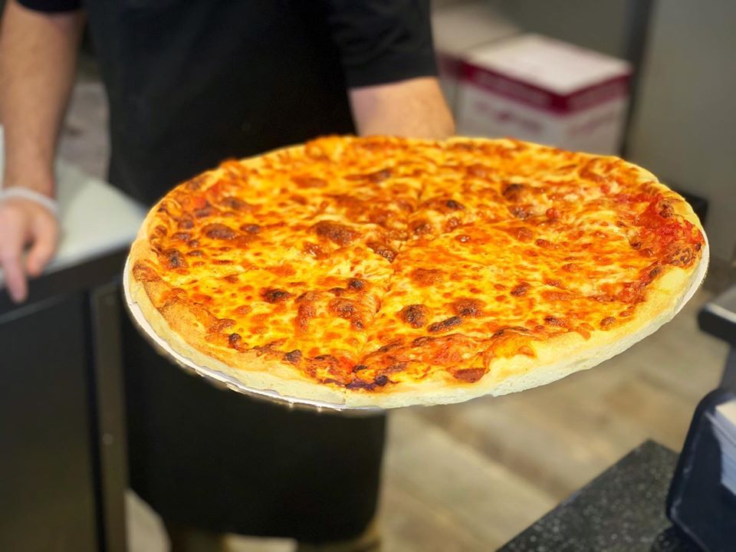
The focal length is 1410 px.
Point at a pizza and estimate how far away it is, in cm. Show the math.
Location: (413, 265)
Edge pixels: (133, 279), (703, 256)
Span in pixels = √((703 − 133)² + (279 − 256)²) = 570 px
Actual span ≈ 42.0 cm
Distance = focal length × actual span / span in pixels = 1410 × 42.0 / 570 = 103.9 cm
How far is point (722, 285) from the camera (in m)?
0.994
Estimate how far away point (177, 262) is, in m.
1.052
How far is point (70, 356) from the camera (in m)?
1.534
